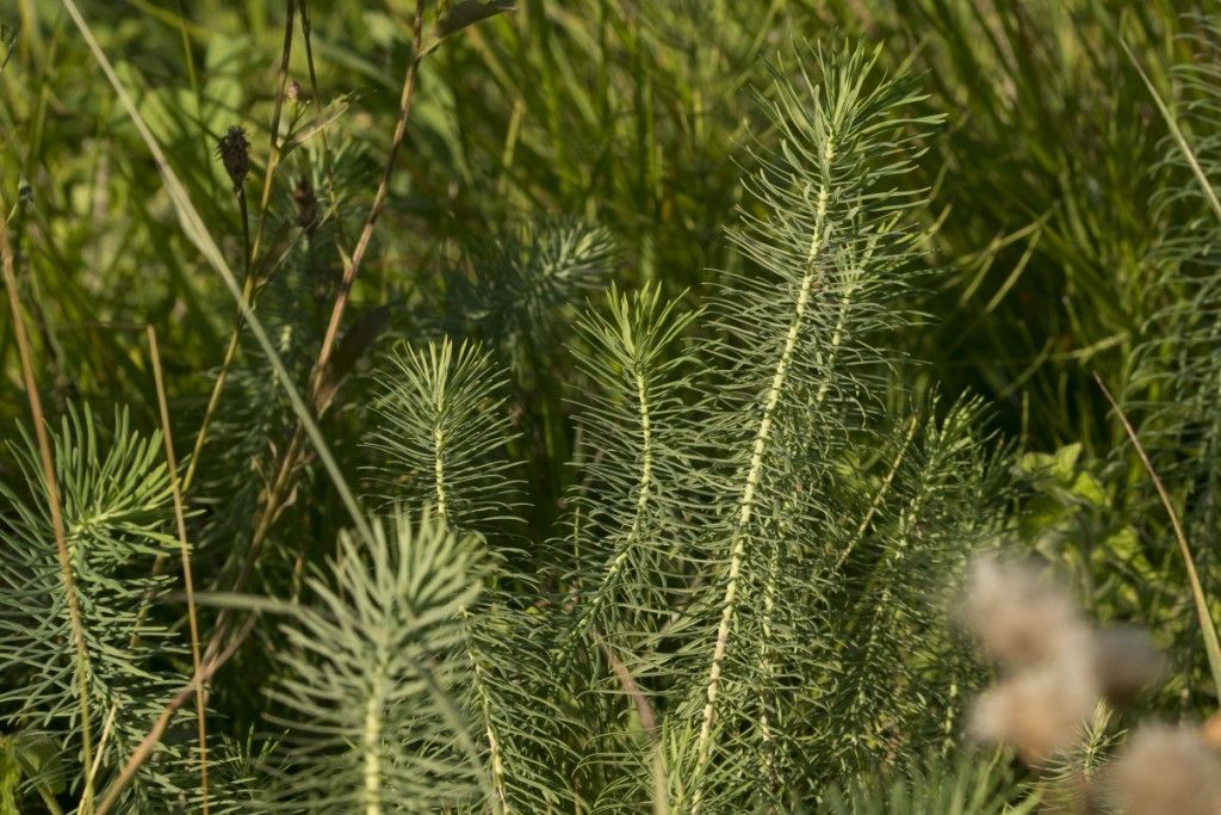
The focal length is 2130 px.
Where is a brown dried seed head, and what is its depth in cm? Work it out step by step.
Pixel: (1036, 711)
Opposite edges: (971, 734), (1097, 689)
Span in pixels = √((1097 - 971)² + (734 - 689)²) = 134 px
Real span ≈ 2.3 cm
Distance from the camera = focal length · real span / span in pixels = 2130 · 2.3 / 134 = 36.6 cm
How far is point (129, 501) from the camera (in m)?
0.522
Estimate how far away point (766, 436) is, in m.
0.538
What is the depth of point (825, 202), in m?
0.534
